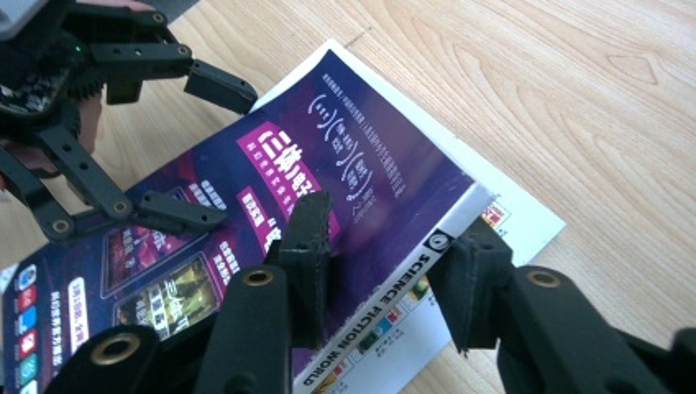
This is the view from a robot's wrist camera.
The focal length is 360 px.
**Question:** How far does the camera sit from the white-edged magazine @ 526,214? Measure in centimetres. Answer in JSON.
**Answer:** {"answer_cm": 17.6}

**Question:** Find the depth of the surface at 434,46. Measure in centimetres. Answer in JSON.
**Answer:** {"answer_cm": 24.4}

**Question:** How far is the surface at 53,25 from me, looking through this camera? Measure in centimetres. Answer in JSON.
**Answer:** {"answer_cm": 15.7}

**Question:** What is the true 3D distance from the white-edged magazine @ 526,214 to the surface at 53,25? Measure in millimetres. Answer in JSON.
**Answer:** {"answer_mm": 235}

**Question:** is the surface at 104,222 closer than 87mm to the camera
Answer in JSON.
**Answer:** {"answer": false}

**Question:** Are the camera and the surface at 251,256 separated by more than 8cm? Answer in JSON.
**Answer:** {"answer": true}

